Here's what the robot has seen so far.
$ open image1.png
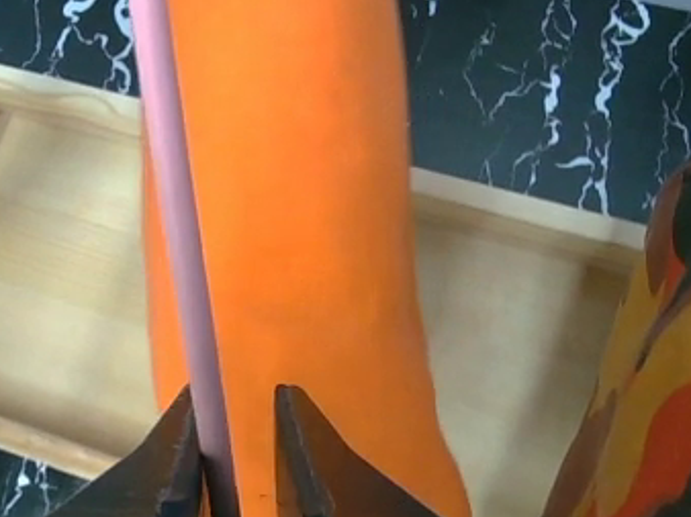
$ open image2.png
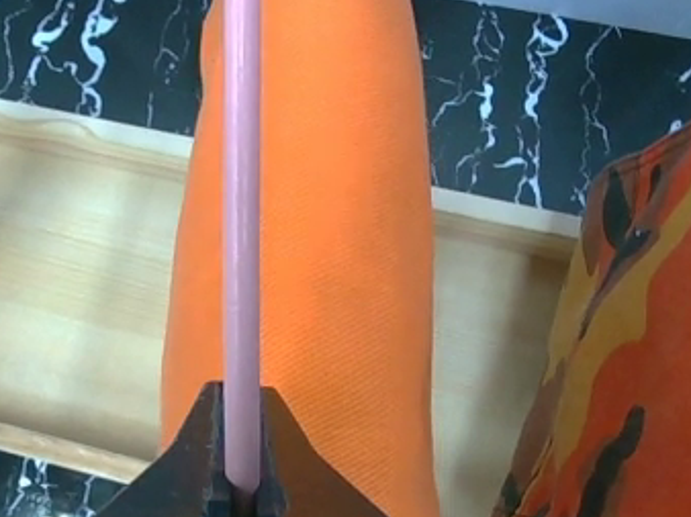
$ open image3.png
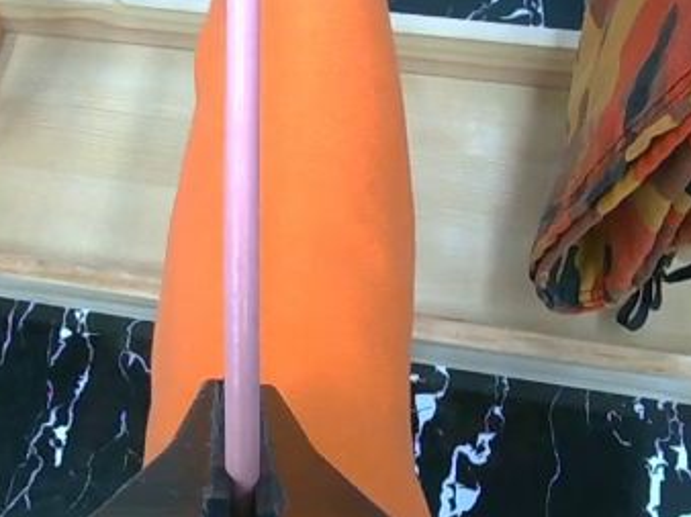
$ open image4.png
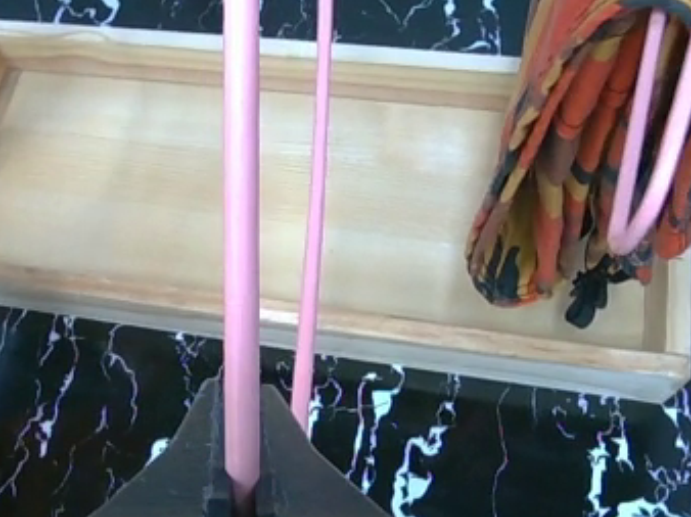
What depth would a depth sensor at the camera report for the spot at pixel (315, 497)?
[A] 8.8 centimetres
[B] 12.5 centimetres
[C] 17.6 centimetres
A
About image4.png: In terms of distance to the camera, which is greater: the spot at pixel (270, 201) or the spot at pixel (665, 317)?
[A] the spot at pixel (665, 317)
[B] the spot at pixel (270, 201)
B
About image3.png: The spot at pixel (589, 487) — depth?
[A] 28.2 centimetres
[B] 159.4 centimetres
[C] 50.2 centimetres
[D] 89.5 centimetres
C
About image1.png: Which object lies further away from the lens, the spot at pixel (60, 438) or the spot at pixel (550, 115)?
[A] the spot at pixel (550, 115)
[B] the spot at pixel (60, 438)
A
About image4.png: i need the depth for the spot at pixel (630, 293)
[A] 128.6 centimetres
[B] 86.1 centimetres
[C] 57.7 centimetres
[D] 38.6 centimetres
C
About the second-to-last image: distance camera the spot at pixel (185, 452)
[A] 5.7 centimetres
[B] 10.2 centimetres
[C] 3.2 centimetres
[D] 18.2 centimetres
B
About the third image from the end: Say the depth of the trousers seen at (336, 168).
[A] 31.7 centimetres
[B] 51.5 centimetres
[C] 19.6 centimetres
C
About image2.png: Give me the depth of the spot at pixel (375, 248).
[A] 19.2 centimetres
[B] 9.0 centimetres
A
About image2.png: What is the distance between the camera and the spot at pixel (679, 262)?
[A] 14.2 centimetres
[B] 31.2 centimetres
B
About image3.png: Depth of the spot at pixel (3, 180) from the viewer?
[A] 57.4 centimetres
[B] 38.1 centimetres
A
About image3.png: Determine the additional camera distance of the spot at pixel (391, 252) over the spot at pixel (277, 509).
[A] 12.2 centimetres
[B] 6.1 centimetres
A
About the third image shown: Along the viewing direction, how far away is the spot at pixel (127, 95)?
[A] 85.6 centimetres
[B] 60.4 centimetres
B
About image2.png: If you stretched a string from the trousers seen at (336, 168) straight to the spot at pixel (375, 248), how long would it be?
2.2 centimetres
